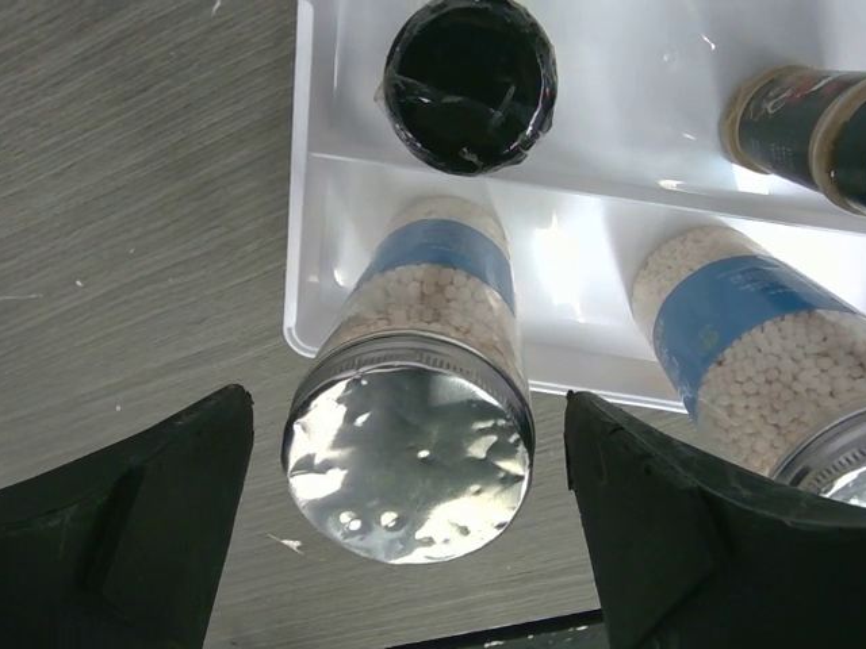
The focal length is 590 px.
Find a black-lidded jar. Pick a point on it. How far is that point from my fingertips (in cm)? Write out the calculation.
Where the fingertips would meet: at (406, 398), depth ≈ 14.9 cm
Black-lidded jar: at (466, 95), depth ≈ 13.5 cm
Ahead = object depth − fingertip depth = 13.5 − 14.9 = -1.4 cm
Right of the fingertips ≈ 1.4 cm
Down from the fingertips ≈ -7.2 cm
Straight-line distance = √(ahead² + right² + down²) = √((-1.4)² + 1.4² + (-7.2)²) = 7.5 cm
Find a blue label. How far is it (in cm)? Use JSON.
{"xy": [740, 291], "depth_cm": 18.9}
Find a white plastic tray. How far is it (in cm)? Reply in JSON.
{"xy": [625, 179], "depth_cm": 24.4}
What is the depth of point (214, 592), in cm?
12.3
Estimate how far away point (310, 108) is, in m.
0.21
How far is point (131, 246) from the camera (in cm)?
28.1
